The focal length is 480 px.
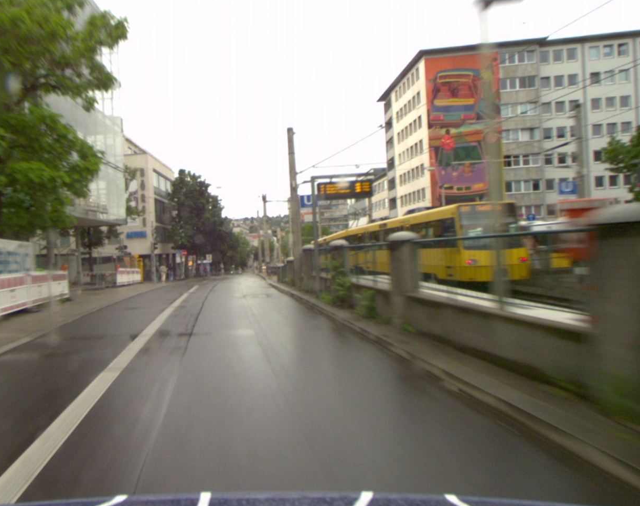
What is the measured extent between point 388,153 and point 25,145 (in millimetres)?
63162

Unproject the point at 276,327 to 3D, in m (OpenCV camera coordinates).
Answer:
(-1.05, 1.60, 10.41)

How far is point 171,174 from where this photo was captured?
56.9 m

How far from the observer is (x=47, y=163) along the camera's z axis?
13.0 metres

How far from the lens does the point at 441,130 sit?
186 ft

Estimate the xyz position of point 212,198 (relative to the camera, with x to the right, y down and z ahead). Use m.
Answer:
(-14.51, -7.21, 61.09)

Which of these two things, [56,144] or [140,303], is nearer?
[56,144]

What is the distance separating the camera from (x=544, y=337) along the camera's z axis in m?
7.55

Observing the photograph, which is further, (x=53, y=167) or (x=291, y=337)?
(x=53, y=167)

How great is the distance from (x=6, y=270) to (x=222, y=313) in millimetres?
5726

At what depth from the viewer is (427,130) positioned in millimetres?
57680

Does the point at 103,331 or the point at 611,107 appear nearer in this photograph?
the point at 103,331

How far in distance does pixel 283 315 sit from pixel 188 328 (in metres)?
2.88

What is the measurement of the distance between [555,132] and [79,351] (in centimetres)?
6031

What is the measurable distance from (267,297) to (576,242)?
13.9 metres

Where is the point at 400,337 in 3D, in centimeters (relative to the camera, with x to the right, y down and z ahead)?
(118, 138, 841)

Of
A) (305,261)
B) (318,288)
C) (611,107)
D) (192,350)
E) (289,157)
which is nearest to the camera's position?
(192,350)

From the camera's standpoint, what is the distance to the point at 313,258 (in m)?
16.9

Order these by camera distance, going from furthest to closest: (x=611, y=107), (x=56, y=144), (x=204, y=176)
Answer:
1. (x=611, y=107)
2. (x=204, y=176)
3. (x=56, y=144)

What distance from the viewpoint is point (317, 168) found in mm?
19993

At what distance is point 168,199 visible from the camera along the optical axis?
55.6 metres

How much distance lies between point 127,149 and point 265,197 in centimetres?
1657

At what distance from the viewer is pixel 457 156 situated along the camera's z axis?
57.1 meters
